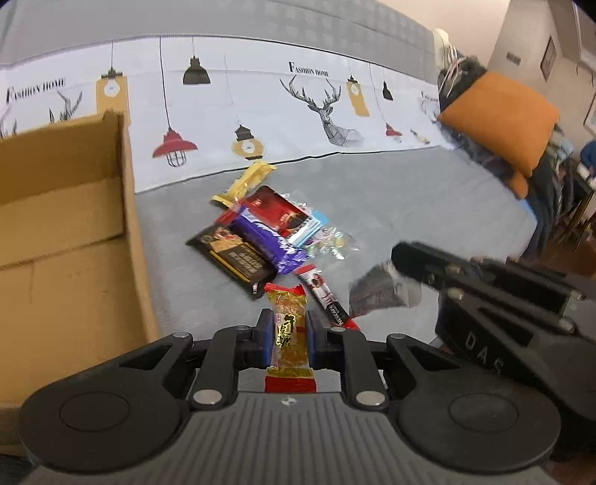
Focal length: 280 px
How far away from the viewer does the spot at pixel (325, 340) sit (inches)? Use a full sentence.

From the viewpoint of this photo, the spot at pixel (325, 340) is 4.3 inches away.

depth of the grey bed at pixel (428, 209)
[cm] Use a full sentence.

The camera sees the grey bed at pixel (428, 209) at a depth of 51.1 centimetres.

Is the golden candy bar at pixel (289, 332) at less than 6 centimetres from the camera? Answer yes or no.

no

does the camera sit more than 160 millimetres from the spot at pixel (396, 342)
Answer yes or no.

no

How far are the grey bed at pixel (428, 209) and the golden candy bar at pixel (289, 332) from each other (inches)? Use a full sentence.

Measured point to point, the grey bed at pixel (428, 209) and the golden candy bar at pixel (289, 332) are 19.1 inches apart.

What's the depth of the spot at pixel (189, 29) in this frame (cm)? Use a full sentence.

The camera sees the spot at pixel (189, 29) at a depth of 40.3 centimetres.

